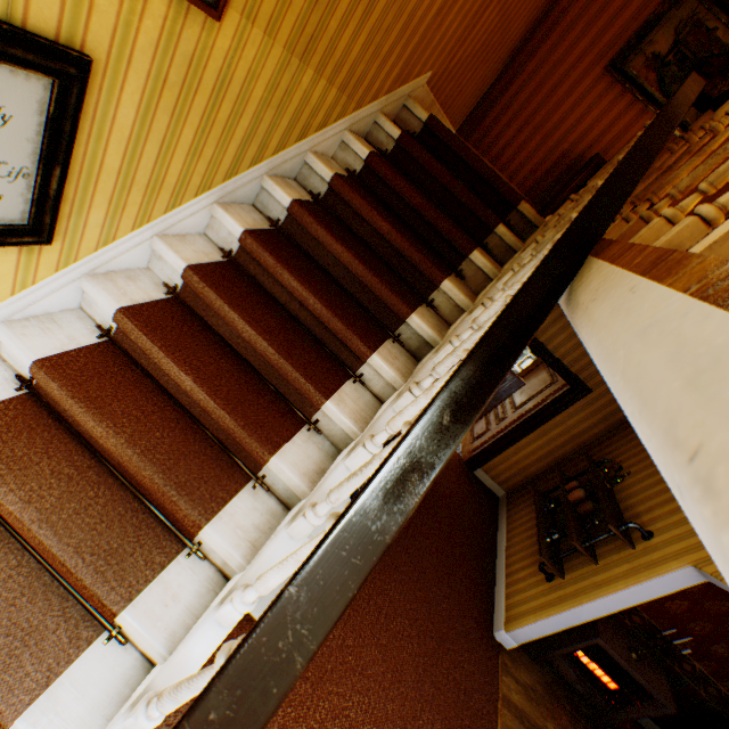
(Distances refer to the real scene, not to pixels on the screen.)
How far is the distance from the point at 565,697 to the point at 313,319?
560 centimetres

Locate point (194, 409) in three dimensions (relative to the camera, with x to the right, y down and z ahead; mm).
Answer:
(-902, 238, 1930)

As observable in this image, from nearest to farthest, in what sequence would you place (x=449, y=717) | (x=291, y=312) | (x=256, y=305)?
(x=256, y=305) < (x=291, y=312) < (x=449, y=717)

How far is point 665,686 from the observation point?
4.30 m

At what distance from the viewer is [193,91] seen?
1581 millimetres

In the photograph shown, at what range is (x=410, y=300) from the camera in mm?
2465

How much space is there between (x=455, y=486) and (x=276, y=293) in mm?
4883

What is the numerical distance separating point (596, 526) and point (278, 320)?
4565 millimetres

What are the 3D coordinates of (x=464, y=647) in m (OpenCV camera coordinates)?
(1.10, 3.13, 4.03)

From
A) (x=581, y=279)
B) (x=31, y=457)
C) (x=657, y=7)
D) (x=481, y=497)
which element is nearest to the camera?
(x=581, y=279)

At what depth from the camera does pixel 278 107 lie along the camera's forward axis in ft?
6.72

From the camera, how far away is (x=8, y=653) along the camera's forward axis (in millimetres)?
1355

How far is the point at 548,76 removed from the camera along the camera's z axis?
4.43 metres

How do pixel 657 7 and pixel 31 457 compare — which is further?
pixel 657 7

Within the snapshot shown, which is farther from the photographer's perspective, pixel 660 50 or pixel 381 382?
pixel 660 50

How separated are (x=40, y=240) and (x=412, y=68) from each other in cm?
285

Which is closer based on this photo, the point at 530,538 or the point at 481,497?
the point at 530,538

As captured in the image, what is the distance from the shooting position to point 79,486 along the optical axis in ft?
5.35

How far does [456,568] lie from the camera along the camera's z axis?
4.76m

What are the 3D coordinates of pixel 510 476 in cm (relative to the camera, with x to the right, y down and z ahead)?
(258, 197, 641)

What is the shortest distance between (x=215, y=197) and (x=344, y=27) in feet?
3.81

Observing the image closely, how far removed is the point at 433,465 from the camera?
3.23 ft

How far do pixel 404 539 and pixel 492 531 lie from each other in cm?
204
